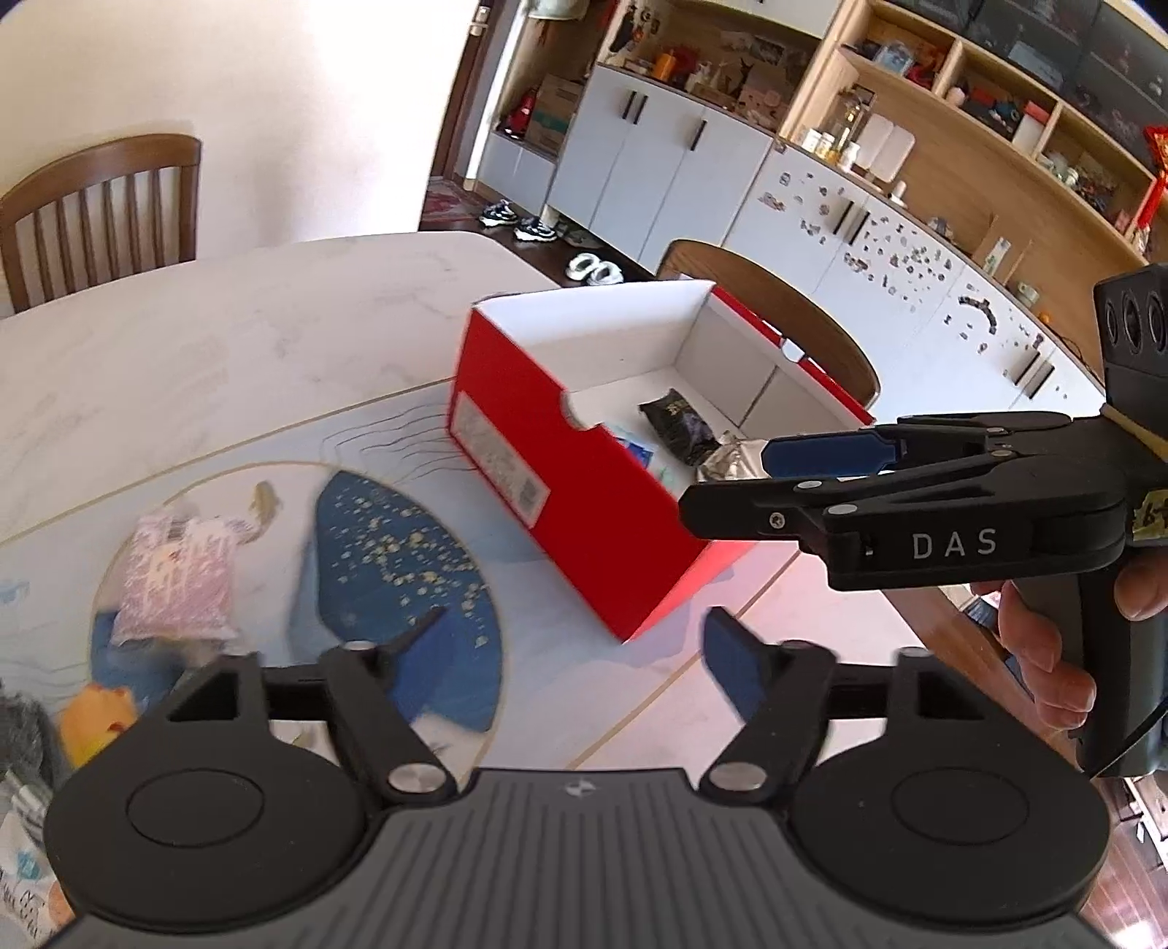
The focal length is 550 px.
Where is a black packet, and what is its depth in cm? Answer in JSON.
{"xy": [679, 423], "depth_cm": 45.5}
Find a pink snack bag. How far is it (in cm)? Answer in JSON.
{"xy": [179, 577], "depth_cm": 21.5}
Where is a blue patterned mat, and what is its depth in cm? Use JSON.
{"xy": [409, 555], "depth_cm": 32.2}
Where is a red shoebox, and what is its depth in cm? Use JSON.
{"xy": [585, 496], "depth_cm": 31.0}
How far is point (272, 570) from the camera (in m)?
0.281
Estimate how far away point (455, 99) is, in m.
2.488
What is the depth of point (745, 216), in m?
1.851
